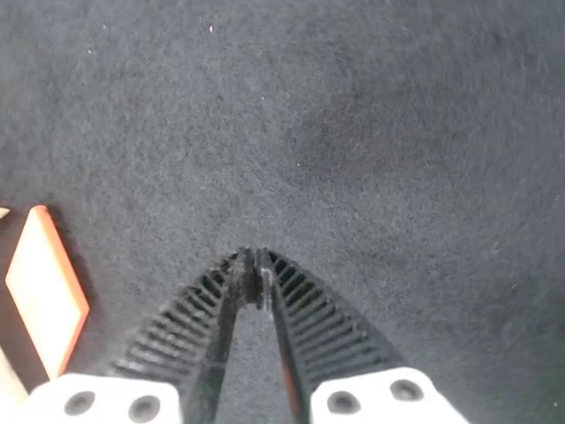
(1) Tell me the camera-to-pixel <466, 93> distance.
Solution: 14.8cm
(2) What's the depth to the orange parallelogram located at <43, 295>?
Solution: 16.7cm
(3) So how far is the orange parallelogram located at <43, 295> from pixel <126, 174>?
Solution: 6.1cm
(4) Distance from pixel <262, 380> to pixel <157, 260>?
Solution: 6.9cm
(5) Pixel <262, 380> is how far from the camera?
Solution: 17.4cm
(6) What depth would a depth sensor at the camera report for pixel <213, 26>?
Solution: 15.1cm
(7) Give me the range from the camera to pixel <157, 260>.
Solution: 16.9cm
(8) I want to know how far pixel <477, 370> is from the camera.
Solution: 16.5cm
